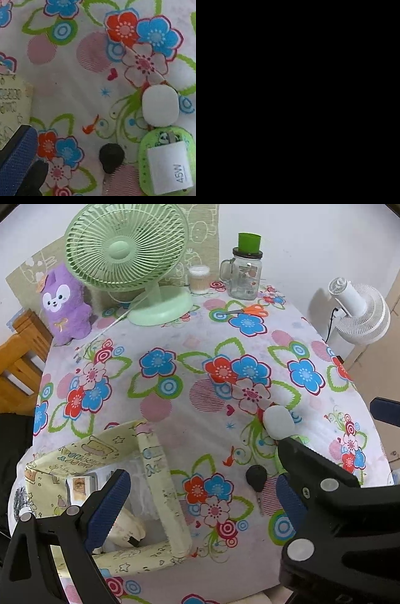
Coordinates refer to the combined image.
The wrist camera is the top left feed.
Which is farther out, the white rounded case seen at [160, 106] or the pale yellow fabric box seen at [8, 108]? That's the white rounded case.
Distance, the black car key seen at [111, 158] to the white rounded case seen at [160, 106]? That's roughly 9.1cm.
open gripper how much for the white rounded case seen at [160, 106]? Around 4.8cm across.
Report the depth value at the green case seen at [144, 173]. Estimated at 25.1cm.
